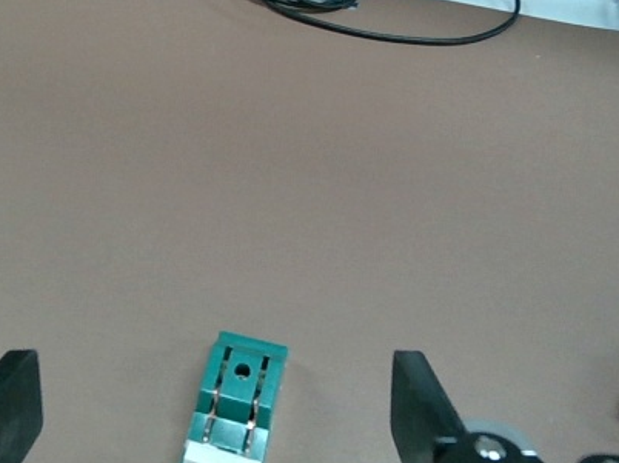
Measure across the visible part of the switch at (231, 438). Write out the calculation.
True size ~ 4.3 cm
Edges: (189, 428), (267, 448)
Apparent size = sqrt((267 - 189)**2 + (448 - 428)**2) = 81 px
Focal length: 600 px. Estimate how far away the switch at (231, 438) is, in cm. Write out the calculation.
Distance = focal length * true size / apparent size = 600 * 4.3 / 81 = 31.9 cm
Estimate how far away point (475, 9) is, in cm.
60.2
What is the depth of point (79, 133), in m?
0.486
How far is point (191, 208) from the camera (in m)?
0.445
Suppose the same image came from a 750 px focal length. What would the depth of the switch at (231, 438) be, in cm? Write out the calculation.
Distance = focal length * true size / apparent size = 750 * 4.3 / 81 = 39.8 cm
